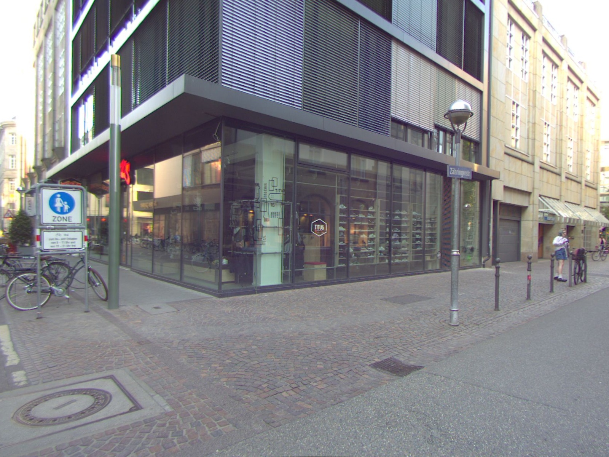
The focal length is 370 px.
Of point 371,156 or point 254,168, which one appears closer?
point 254,168

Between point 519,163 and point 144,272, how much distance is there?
19.3 m

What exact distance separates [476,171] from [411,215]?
4089mm

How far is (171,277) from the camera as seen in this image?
9997 millimetres

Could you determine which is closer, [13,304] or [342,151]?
[13,304]

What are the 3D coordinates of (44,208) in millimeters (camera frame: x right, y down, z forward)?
(-4383, -332, 6470)

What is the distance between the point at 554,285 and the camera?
1090cm

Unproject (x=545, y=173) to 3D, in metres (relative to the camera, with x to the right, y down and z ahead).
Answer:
(15.07, -3.29, 23.03)

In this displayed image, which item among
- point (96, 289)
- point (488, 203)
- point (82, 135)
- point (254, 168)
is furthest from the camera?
point (82, 135)

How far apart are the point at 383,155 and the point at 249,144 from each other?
458cm

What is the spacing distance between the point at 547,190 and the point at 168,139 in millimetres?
23082

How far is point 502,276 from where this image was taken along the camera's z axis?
12.6 m

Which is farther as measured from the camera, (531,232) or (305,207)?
(531,232)

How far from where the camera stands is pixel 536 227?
25.3 metres

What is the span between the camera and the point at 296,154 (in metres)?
9.74

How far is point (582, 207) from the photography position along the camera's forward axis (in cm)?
2859

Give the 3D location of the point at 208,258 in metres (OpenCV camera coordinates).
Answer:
(-2.54, 0.78, 10.02)

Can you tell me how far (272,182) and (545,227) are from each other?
2327 centimetres

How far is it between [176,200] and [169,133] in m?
1.73

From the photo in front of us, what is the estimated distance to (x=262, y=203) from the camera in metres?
9.44

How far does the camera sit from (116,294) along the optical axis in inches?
326

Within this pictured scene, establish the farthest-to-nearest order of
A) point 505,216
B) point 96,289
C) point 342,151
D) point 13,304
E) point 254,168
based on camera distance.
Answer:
point 505,216 → point 342,151 → point 254,168 → point 96,289 → point 13,304

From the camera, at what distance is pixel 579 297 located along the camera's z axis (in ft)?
29.5
